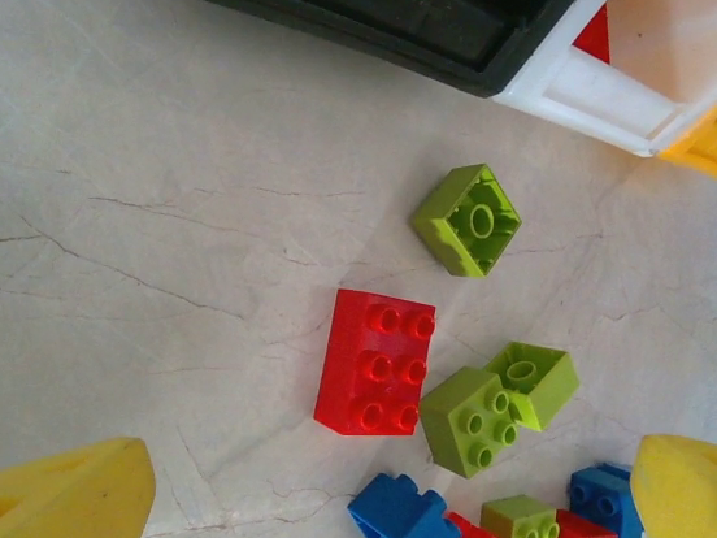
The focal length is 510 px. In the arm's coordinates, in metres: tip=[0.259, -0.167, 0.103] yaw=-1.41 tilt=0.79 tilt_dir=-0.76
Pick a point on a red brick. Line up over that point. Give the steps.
Red brick: at (376, 363)
Spot straight below the gripper: (217, 381)
Offset right in the picture ≈ 0.046 m
Offset up in the picture ≈ 0.003 m
Picture right, in the arm's axes = (cos(yaw), sin(yaw)) = (cos(-1.41), sin(-1.41)) = (0.160, -0.987)
Picture up, in the arm's axes = (-sin(yaw), cos(yaw)) = (0.987, 0.160)
Move = offset right * picture right + offset up * picture up = 0.046 * (0.160, -0.987) + 0.003 * (0.987, 0.160) = (0.010, -0.045) m
Goal = tip + move = (0.259, -0.167) + (0.010, -0.045) = (0.269, -0.212) m
Length of the move = sqrt(0.010^2 + (-0.045)^2) = 0.046 m
Lined up to begin with (within 0.02 m)? 0.046 >= 0.02, so no
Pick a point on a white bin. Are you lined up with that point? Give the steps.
White bin: at (590, 87)
Spot straight below the gripper: (217, 381)
Offset right in the picture ≈ 0.133 m
Offset up in the picture ≈ 0.106 m
Picture right, in the arm's axes = (cos(yaw), sin(yaw)) = (cos(-1.41), sin(-1.41)) = (0.160, -0.987)
Picture up, in the arm's axes = (-sin(yaw), cos(yaw)) = (0.987, 0.160)
Move = offset right * picture right + offset up * picture up = 0.133 * (0.160, -0.987) + 0.106 * (0.987, 0.160) = (0.126, -0.114) m
Goal = tip + move = (0.259, -0.167) + (0.126, -0.114) = (0.385, -0.281) m
Length of the move = sqrt(0.126^2 + (-0.114)^2) = 0.170 m
Lined up (within 0.02 m)? 0.170 >= 0.02, so no
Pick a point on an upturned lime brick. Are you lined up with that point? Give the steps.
Upturned lime brick: at (469, 221)
Spot straight below the gripper: (217, 381)
Offset right in the picture ≈ 0.087 m
Offset up in the picture ≈ 0.052 m
Picture right, in the arm's axes = (cos(yaw), sin(yaw)) = (cos(-1.41), sin(-1.41)) = (0.160, -0.987)
Picture up, in the arm's axes = (-sin(yaw), cos(yaw)) = (0.987, 0.160)
Move = offset right * picture right + offset up * picture up = 0.087 * (0.160, -0.987) + 0.052 * (0.987, 0.160) = (0.065, -0.078) m
Goal = tip + move = (0.259, -0.167) + (0.065, -0.078) = (0.324, -0.245) m
Length of the move = sqrt(0.065^2 + (-0.078)^2) = 0.102 m
Lined up (within 0.02 m)? 0.102 >= 0.02, so no
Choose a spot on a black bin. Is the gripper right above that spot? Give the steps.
Black bin: at (368, 9)
Spot straight below the gripper: (217, 381)
Offset right in the picture ≈ 0.029 m
Offset up in the picture ≈ 0.109 m
Picture right, in the arm's axes = (cos(yaw), sin(yaw)) = (cos(-1.41), sin(-1.41)) = (0.160, -0.987)
Picture up, in the arm's axes = (-sin(yaw), cos(yaw)) = (0.987, 0.160)
Move = offset right * picture right + offset up * picture up = 0.029 * (0.160, -0.987) + 0.109 * (0.987, 0.160) = (0.112, -0.011) m
Goal = tip + move = (0.259, -0.167) + (0.112, -0.011) = (0.371, -0.178) m
Length of the move = sqrt(0.112^2 + (-0.011)^2) = 0.113 m
Lined up (within 0.02 m)? 0.113 >= 0.02, so no
